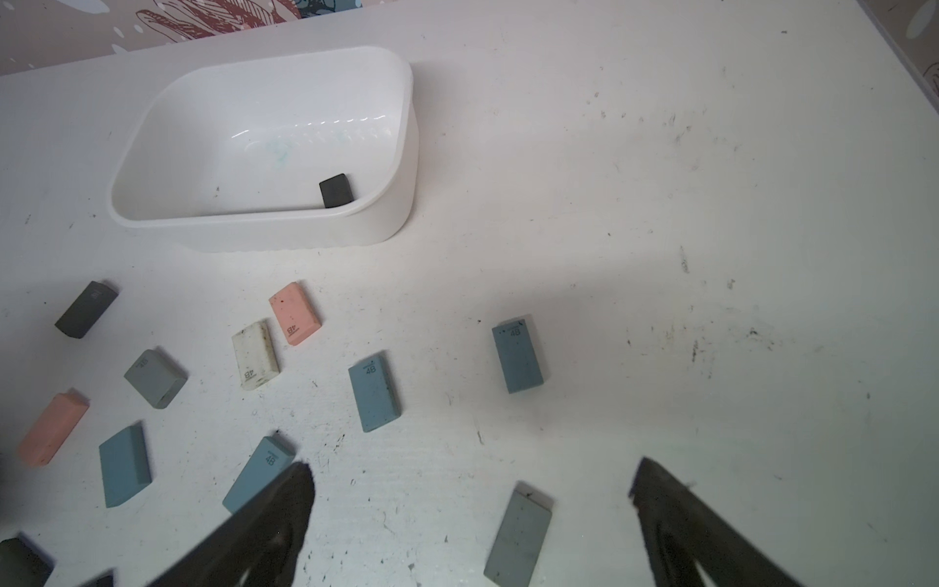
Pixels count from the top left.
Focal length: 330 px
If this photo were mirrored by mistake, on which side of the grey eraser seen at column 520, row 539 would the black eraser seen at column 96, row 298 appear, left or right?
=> right
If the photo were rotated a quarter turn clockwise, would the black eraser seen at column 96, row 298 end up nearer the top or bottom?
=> top
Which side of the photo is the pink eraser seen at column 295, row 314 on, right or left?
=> left
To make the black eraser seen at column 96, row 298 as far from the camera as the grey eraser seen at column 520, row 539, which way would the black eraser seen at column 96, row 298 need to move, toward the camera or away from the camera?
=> toward the camera
